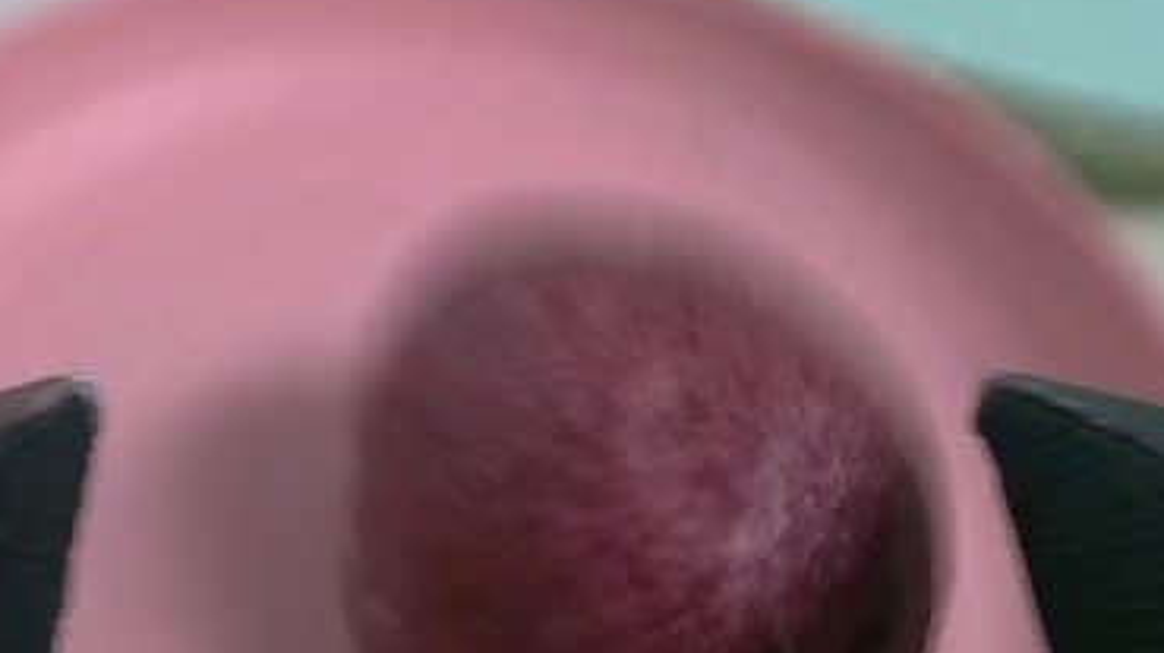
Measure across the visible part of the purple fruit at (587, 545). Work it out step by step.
Real size: about 5.1 cm
Edge pixels: (354, 524), (935, 578)
Size in the image = sqrt((935 - 354)^2 + (578 - 524)^2) = 584 px
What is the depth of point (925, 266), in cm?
18.9
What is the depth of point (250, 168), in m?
0.207
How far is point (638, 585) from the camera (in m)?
0.095
